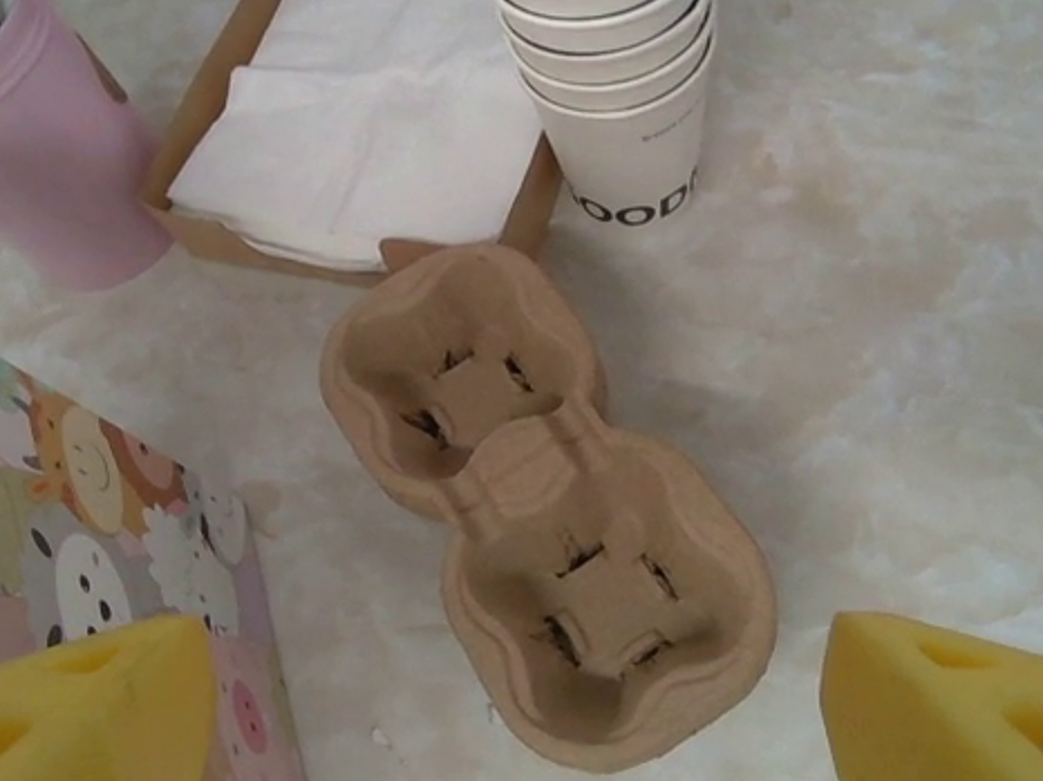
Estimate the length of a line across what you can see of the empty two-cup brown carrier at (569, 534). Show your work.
Real size ≈ 21.8 cm
Endpoints: (404, 265), (692, 734)
Size in pixels = √((692 − 404)² + (734 − 265)²) = 550 px
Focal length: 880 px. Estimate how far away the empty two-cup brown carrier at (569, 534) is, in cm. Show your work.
Depth = focal length × real size ÷ size in pixels = 880 × 21.8 ÷ 550 = 34.9 cm
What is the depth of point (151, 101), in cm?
58.3
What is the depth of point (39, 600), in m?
0.24
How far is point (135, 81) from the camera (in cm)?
59.7
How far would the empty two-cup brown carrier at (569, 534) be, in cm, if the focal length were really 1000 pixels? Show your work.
Depth = focal length × real size ÷ size in pixels = 1000 × 21.8 ÷ 550 = 39.6 cm
